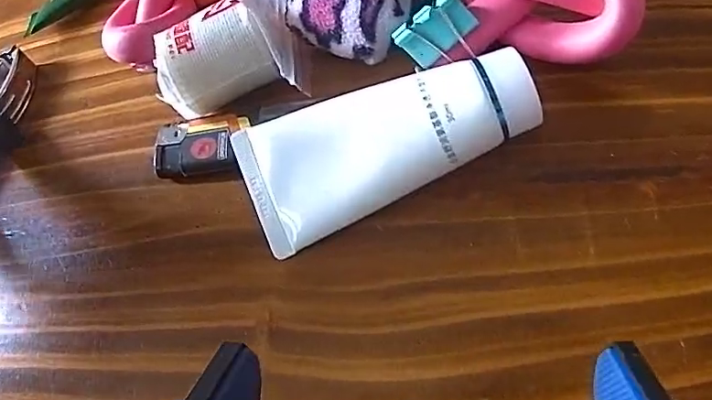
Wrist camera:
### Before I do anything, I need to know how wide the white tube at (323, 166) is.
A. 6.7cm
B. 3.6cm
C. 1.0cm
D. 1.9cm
B

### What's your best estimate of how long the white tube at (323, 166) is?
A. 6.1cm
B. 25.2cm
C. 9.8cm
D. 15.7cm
C

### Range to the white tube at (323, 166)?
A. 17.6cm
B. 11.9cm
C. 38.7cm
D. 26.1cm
A

